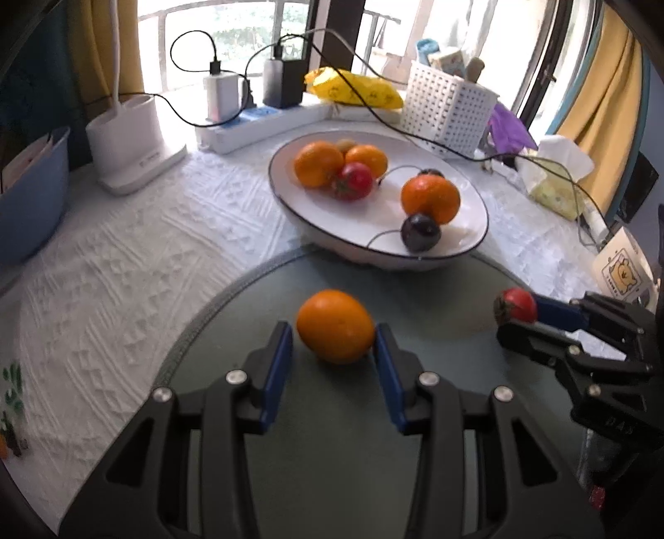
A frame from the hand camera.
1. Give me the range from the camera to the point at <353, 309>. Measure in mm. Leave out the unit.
111
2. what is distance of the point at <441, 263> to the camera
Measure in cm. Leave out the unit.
13.9
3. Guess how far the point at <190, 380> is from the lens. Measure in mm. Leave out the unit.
105
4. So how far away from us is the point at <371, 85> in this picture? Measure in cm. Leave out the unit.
28.8
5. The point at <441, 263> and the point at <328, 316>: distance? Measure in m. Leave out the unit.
0.077
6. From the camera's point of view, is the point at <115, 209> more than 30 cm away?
No.
